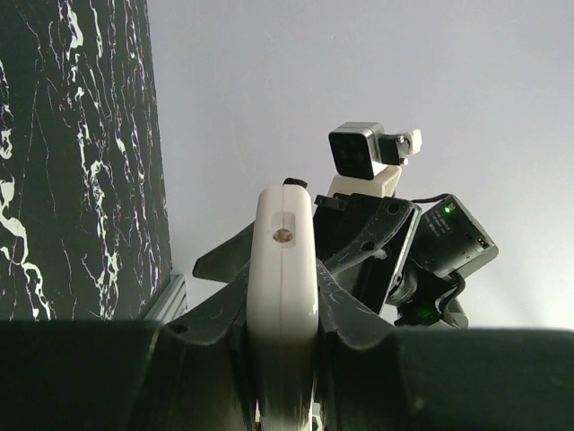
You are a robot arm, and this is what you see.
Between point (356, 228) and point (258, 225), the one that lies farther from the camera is point (356, 228).
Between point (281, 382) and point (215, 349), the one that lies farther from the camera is point (281, 382).
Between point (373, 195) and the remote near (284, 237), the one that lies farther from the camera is point (373, 195).
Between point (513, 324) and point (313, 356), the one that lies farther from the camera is point (513, 324).
